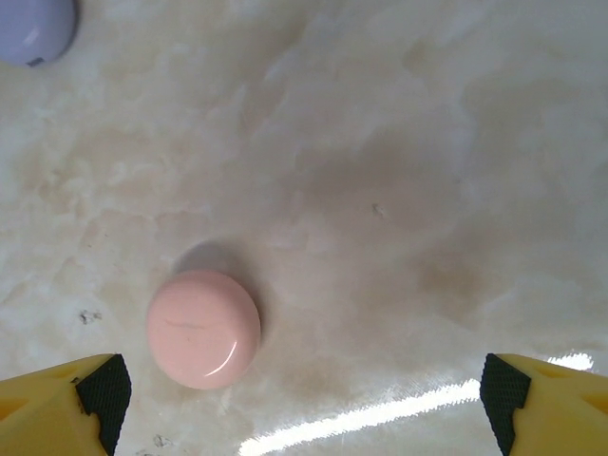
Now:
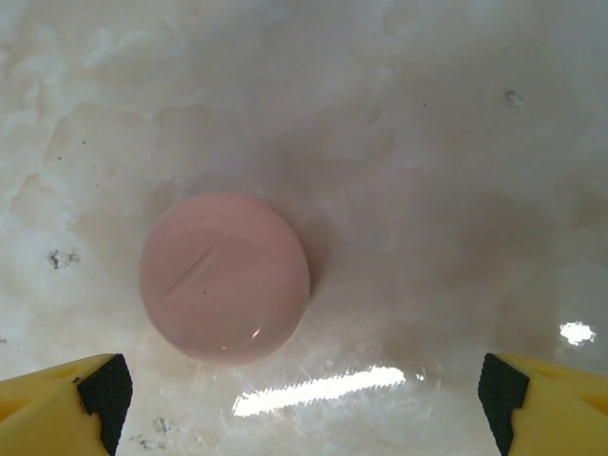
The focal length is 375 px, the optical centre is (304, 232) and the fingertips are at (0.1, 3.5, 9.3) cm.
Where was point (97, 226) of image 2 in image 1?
[114, 293]
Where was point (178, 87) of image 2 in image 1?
[170, 200]
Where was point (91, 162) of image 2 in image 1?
[111, 249]
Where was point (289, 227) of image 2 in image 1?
[246, 292]
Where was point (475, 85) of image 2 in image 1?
[354, 200]
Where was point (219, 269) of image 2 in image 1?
[199, 321]
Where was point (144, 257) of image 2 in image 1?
[148, 315]
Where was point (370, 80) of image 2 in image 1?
[290, 198]
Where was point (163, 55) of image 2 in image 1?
[160, 179]
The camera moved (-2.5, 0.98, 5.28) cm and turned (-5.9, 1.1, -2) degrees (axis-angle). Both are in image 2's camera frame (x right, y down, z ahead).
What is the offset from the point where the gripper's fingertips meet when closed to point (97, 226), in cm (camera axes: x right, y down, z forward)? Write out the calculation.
Match in image 1: (114, 293)
Lens distortion: small
With the camera's turn undone = (114, 293) rotated by (5.9, -1.1, 2) degrees = (106, 248)
Shift in y = 248 - 226 = 22 px
Pixels from centre = 248 - 232 = 16 px
Depth = (focal length * move down - pixels from centre * move ahead) / shift = (375 * 0.98 - 16 * 5.28) / 22 = (367.5 - 84.48) / 22 = 283.02 / 22 = 12.9 cm
Right of the camera = (x - centre x) * depth / focal length = (97 - 304) * 12.9 / 375 = -7.1 cm
Down from the camera = (y - centre y) * depth / focal length = (226 - 232) * 12.9 / 375 = -0.2 cm
From the fingertips = (right, down, depth) - fingertips = (-7.1, -0.2, 12.9) - (0.1, 3.5, 9.3) = (-7.2, -3.7, 3.6) cm
Would closing now pinch that exact spot? no
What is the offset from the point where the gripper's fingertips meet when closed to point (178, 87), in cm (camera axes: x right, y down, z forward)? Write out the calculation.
Match in image 1: (170, 200)
Lens distortion: small
With the camera's turn undone = (170, 200) rotated by (5.9, -1.1, 2) degrees = (162, 155)
Shift in y = 155 - 87 = 68 px
Pixels from centre = 155 - 232 = -77 px
Depth = (focal length * move down - pixels from centre * move ahead) / shift = (375 * 0.98 - (-77) * 5.28) / 68 = (367.5 - (-406.56)) / 68 = 774.06 / 68 = 11.4 cm
Right of the camera = (x - centre x) * depth / focal length = (178 - 304) * 11.4 / 375 = -3.8 cm
Down from the camera = (y - centre y) * depth / focal length = (87 - 232) * 11.4 / 375 = -4.4 cm
From the fingertips = (right, down, depth) - fingertips = (-3.8, -4.4, 11.4) - (0.1, 3.5, 9.3) = (-3.9, -7.9, 2.1) cm
Would closing now pinch that exact spot? no
